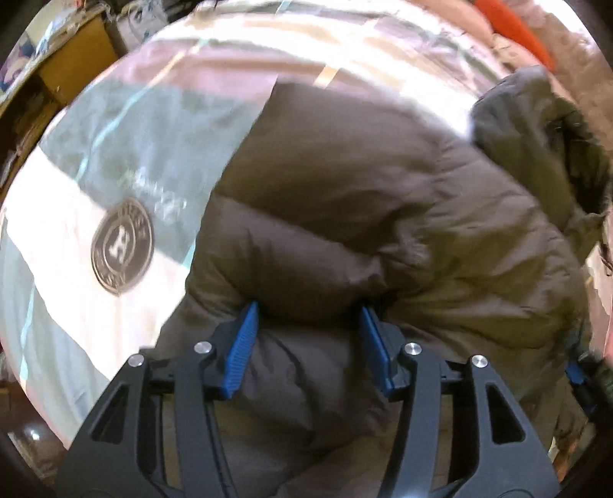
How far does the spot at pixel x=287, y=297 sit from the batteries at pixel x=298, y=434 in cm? No batteries in view, so I can't say.
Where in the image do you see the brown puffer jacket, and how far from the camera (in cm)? x=345, y=199, 10.1 cm
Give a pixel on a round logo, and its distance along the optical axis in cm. x=122, y=245, 14.8 cm
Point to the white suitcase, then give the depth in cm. No white suitcase in view, so I can't say.
